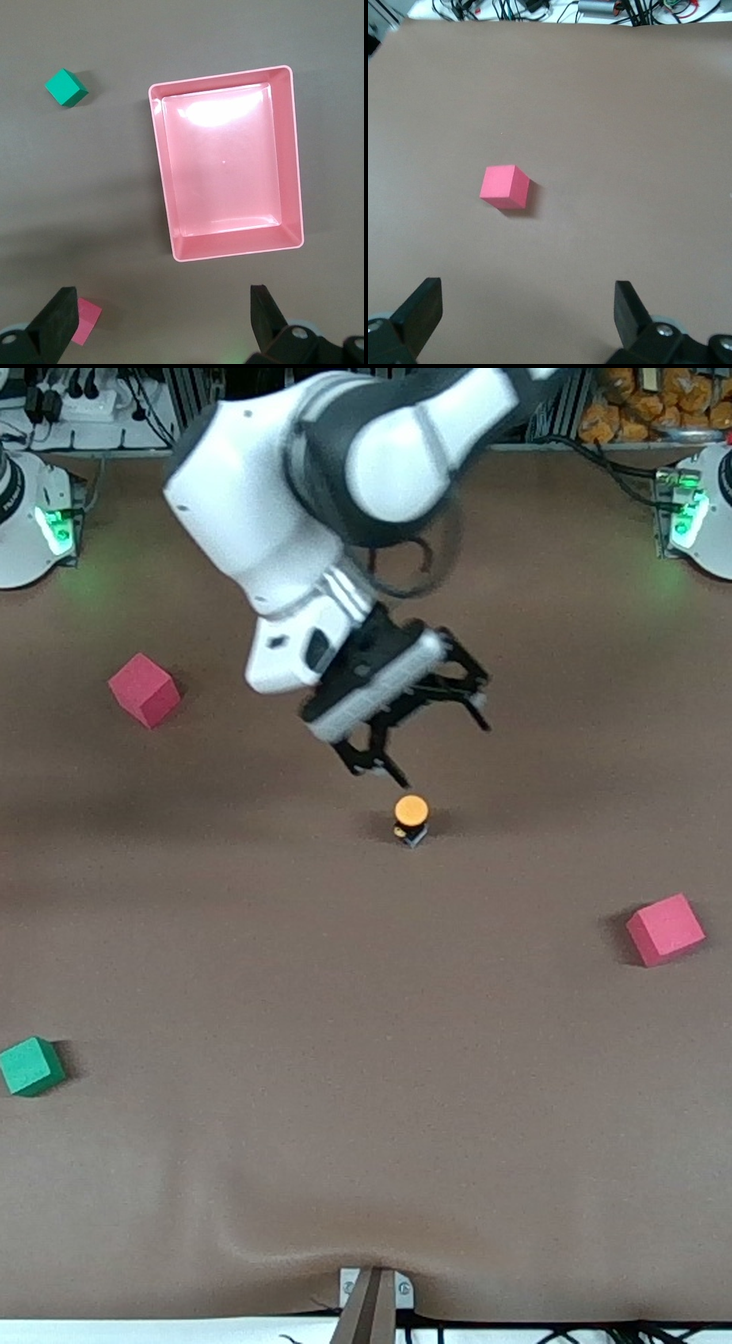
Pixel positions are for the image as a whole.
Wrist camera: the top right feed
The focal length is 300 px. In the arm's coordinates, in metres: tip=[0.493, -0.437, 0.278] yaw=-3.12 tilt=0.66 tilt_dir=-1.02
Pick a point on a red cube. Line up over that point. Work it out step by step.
Red cube: at (505, 187)
Spot straight below the gripper: (617, 315)
Offset right in the picture ≈ -0.149 m
Offset up in the picture ≈ 0.197 m
Picture right, in the arm's axes = (cos(yaw), sin(yaw)) = (cos(-3.12), sin(-3.12)) = (-1.000, -0.022)
Picture up, in the arm's axes = (-sin(yaw), cos(yaw)) = (0.022, -1.000)
Move = offset right × picture right + offset up × picture up = -0.149 × (-1.000, -0.022) + 0.197 × (0.022, -1.000) = (0.153, -0.194) m
Target = tip + move = (0.493, -0.437) + (0.153, -0.194) = (0.646, -0.631) m
Distance to move = √(0.153² + (-0.194)²) = 0.247 m
Lined up before the move (within 0.02 m)? 0.247 ≥ 0.02, so no
